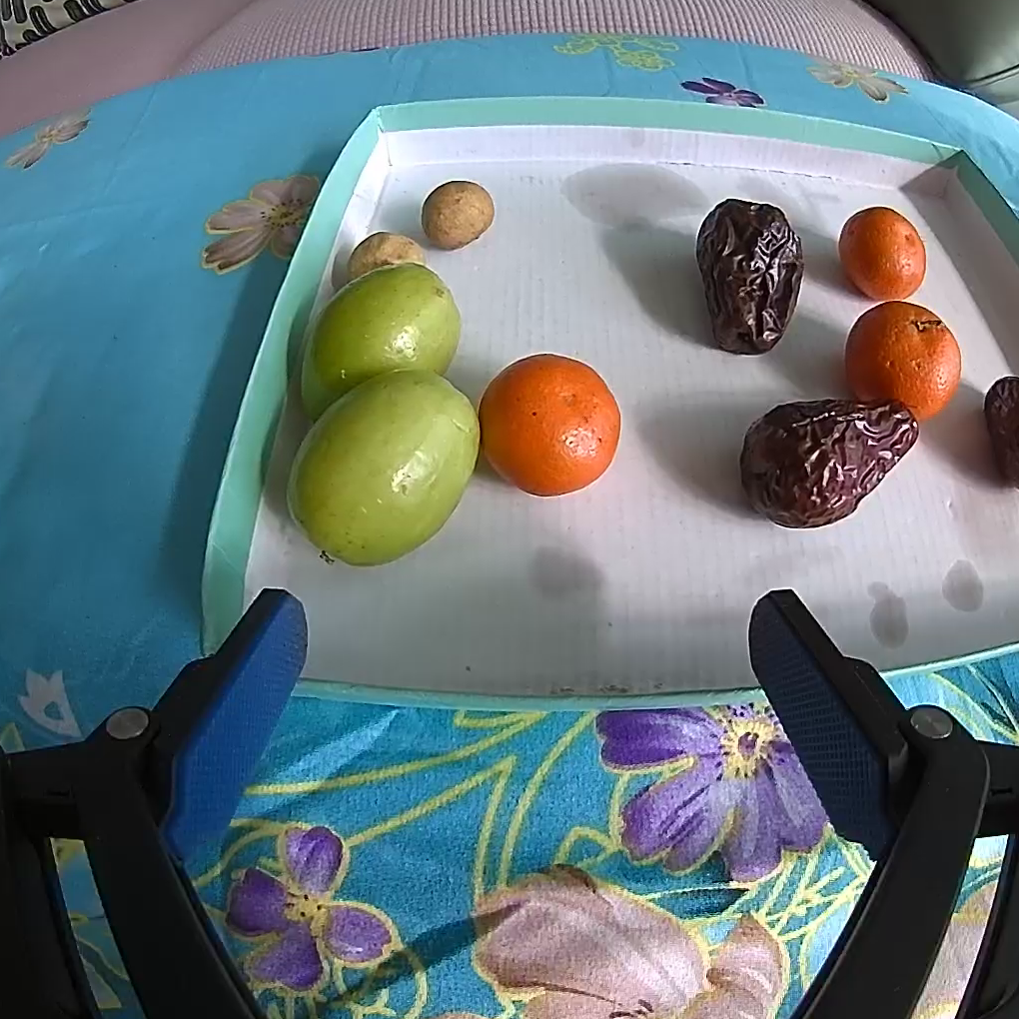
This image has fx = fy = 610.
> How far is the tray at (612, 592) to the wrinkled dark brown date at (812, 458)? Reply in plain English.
It's about 6.0 centimeters.
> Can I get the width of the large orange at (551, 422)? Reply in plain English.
3.4 centimeters, roughly.
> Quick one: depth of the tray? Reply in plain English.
About 14.8 centimeters.
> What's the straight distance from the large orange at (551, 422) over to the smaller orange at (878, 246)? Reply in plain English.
~14.1 centimeters
